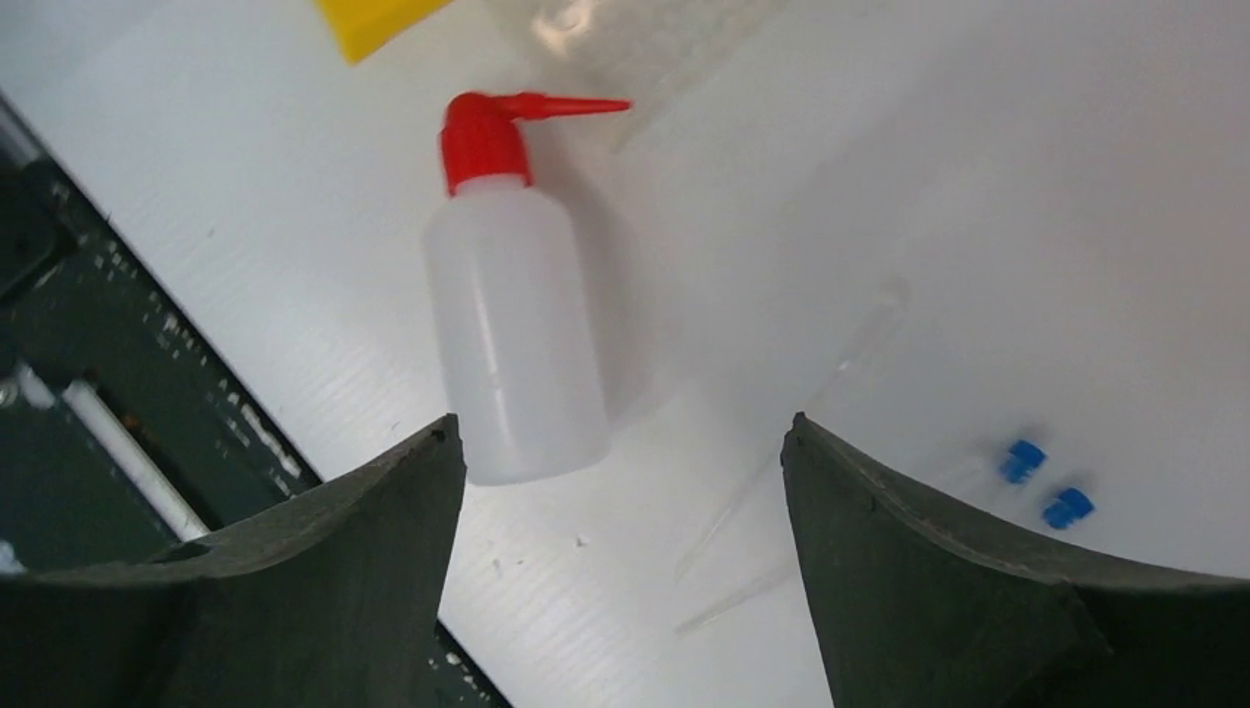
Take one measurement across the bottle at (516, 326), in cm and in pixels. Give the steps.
True size ≈ 14.7 cm
Edges: (507, 483), (531, 93)
Size in pixels = √((531 − 507)² + (483 − 93)²) = 391 px
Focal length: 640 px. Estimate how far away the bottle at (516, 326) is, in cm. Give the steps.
Depth = focal length × true size / size in pixels = 640 × 14.7 / 391 = 24.1 cm
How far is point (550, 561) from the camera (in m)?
0.278
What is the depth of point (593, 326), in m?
0.279
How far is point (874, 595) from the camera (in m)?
0.094
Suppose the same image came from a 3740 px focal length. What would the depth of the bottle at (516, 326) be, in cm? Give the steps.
Depth = focal length × true size / size in pixels = 3740 × 14.7 / 391 = 140.6 cm
